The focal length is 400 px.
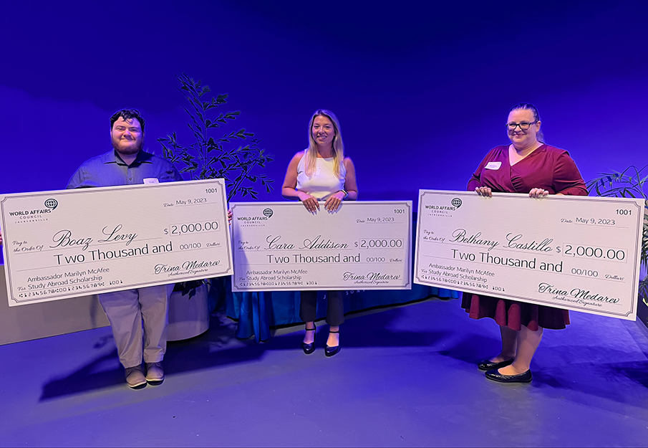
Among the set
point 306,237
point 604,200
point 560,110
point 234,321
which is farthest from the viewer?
point 560,110

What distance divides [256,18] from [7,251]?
298 centimetres

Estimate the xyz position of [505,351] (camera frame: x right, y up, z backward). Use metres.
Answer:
(1.01, -0.71, -2.23)

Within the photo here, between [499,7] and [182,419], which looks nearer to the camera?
[182,419]

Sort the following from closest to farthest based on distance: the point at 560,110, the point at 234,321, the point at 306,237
the point at 306,237
the point at 234,321
the point at 560,110

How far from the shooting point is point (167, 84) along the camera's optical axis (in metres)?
3.39

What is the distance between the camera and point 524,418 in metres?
1.77

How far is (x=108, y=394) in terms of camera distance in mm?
2000

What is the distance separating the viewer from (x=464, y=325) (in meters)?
2.88

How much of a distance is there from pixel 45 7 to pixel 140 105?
86 centimetres

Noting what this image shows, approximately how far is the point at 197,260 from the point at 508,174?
5.25 feet

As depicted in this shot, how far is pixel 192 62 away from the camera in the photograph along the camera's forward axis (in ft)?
11.6

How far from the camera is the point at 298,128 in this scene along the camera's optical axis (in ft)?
13.4

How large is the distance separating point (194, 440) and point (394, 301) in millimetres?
1989

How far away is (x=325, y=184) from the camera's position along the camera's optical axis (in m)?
2.27

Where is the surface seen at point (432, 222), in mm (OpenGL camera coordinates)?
(580, 8, -2139)

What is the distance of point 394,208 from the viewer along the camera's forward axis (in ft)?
7.38

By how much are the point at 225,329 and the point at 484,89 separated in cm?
343

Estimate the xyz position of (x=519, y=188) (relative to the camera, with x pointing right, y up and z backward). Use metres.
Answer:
(0.94, 0.17, -1.92)

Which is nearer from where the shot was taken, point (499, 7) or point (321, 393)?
point (321, 393)

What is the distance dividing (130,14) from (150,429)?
3.03 metres

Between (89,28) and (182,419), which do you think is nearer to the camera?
(182,419)

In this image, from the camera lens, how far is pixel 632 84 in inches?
134
